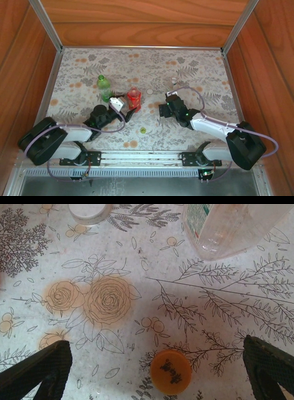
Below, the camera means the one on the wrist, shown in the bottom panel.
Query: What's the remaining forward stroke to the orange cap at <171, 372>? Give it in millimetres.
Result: 19
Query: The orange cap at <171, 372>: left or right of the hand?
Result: right
